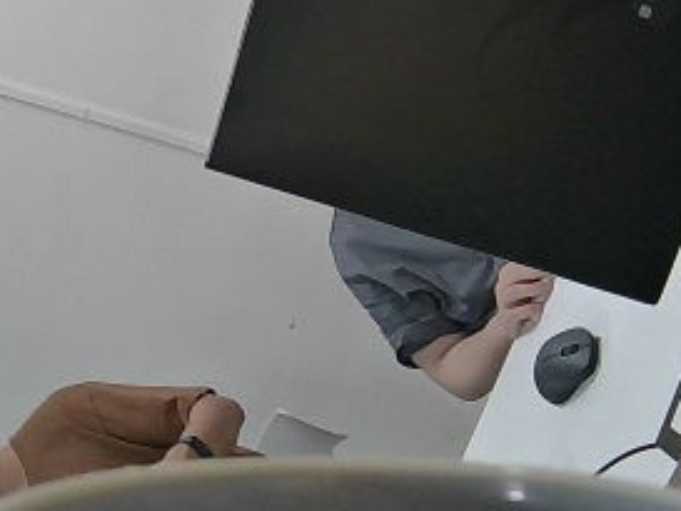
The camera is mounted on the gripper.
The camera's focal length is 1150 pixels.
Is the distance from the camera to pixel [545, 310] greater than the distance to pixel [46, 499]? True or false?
True
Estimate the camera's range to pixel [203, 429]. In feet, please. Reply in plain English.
In camera coordinates, pixel [203, 429] has a depth of 6.6 ft.
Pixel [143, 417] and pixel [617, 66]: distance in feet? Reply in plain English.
The estimated distance from pixel [617, 66] to pixel [143, 417] is 4.6 ft.
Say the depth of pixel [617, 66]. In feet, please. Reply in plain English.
The estimated depth of pixel [617, 66] from the camera is 2.5 ft.
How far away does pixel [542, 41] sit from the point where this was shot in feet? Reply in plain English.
Pixel [542, 41] is at a depth of 2.5 ft.
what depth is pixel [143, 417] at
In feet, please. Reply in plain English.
Along the camera's viewing axis, pixel [143, 417] is 6.6 ft out.
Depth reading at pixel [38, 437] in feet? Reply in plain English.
Pixel [38, 437] appears at a camera distance of 6.6 ft.
